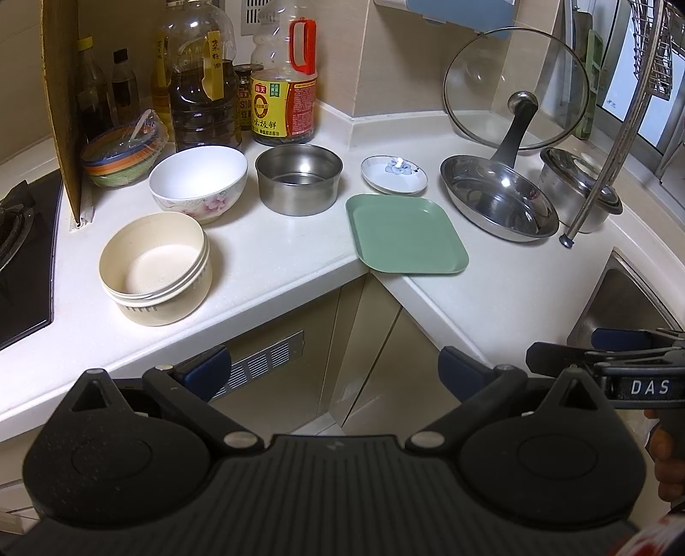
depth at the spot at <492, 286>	14 inches.
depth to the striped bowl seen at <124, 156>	14 inches.
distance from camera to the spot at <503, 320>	12 inches.
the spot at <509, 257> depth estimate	15 inches.
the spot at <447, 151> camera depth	23 inches.
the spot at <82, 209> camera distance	14 inches.
